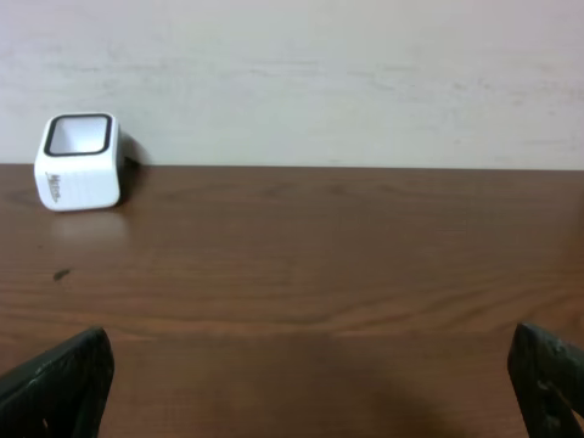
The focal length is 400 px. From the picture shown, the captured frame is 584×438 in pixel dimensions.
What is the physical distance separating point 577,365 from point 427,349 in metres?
0.252

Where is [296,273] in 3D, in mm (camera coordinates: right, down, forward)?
(5, 53, 387)

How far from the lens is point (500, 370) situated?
290mm

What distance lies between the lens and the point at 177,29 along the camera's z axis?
20.35 inches

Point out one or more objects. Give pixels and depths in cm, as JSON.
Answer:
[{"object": "table", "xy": [308, 256], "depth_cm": 41.1}]

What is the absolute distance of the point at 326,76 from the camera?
0.549 meters

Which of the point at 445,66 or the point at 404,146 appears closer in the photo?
the point at 445,66

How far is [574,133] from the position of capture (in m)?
0.599

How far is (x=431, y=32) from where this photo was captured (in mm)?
525

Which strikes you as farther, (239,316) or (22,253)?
(22,253)

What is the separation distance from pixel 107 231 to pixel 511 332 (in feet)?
1.361

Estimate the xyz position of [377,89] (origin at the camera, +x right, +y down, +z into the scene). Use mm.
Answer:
(123, -186, 560)

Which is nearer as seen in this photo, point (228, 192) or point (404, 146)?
point (228, 192)

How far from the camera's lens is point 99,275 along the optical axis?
1.243ft

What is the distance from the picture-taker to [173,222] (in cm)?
46.5

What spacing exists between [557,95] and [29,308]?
2.326 feet

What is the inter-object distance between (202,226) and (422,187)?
311 mm

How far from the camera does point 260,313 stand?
1.115ft
